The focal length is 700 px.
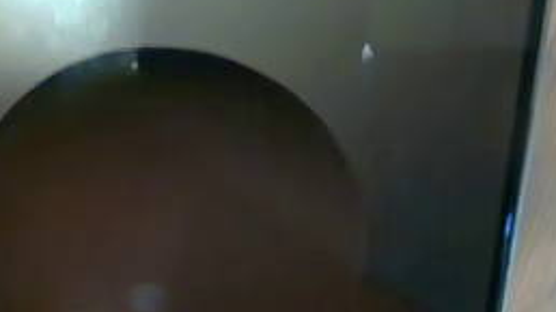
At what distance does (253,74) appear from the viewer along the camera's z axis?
2.85 inches

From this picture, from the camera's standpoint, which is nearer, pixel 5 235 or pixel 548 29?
pixel 5 235

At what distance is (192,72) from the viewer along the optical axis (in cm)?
7.2

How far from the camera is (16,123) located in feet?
0.235

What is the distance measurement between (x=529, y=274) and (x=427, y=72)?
1.284 ft

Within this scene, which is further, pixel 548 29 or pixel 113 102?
pixel 548 29

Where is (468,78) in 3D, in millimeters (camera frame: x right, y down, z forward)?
(19, -8, 75)

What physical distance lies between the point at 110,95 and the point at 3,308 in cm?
3.0

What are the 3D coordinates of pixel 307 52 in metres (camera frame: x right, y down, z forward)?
(0.003, -0.011, 0.072)

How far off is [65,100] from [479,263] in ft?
0.162

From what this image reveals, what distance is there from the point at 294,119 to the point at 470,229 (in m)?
0.024

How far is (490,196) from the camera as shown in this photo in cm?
8.0

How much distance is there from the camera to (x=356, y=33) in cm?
7.2

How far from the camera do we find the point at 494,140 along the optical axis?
0.077 m

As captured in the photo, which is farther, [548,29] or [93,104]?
[548,29]

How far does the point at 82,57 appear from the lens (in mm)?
70

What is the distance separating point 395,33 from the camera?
0.238 ft
